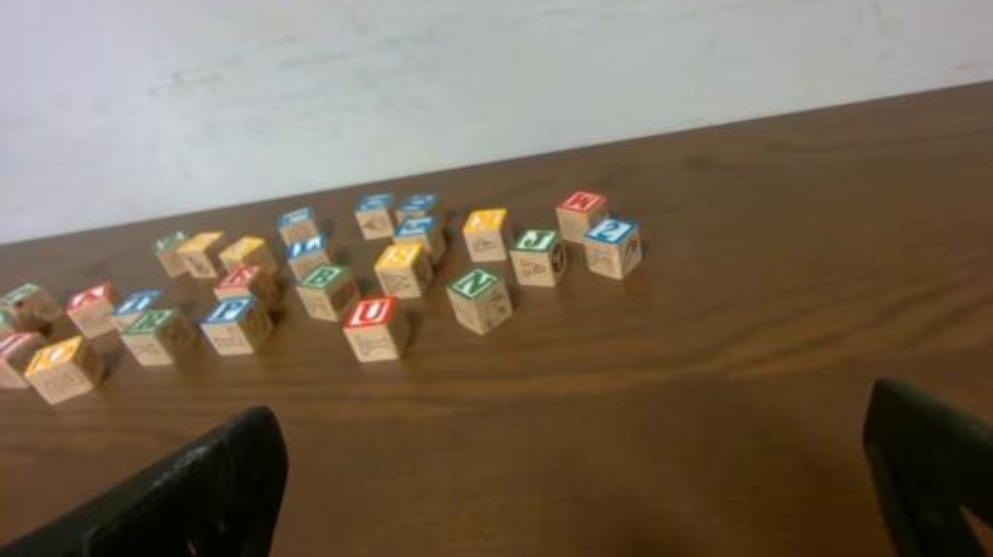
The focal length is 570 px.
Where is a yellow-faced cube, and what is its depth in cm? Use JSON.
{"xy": [64, 372], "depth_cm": 39.6}
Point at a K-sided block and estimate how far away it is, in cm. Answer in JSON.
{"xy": [378, 328], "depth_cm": 36.4}
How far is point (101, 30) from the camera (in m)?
0.560
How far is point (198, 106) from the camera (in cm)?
60.0
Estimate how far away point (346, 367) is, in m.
0.380
